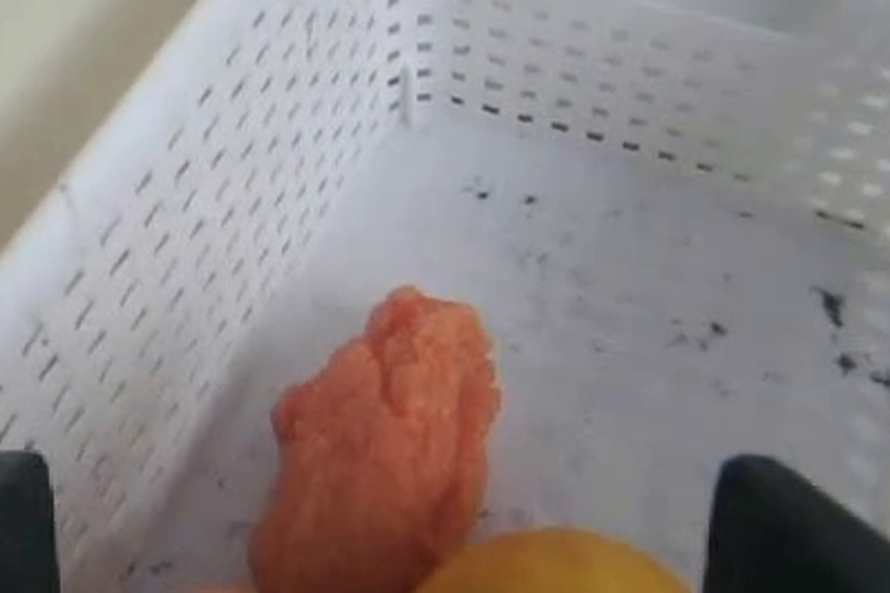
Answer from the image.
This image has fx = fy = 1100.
**How far forward along the tool axis does the white basket located at (x=229, y=249) sit relative to the gripper's fingertips? (Unit: cm)**
~8.7 centimetres

**How far left or right of the fingertips is the white basket located at (x=229, y=249)? (Unit: cm)**
2.8 centimetres to the left

